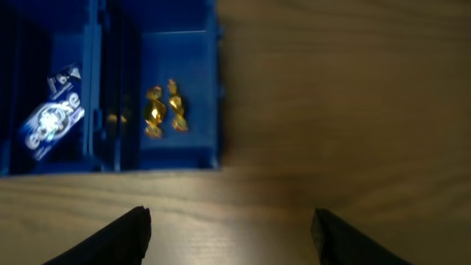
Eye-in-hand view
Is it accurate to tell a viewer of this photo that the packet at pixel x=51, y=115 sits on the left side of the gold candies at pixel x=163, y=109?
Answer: yes
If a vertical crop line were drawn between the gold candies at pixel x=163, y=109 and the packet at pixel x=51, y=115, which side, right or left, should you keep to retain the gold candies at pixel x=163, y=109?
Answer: right
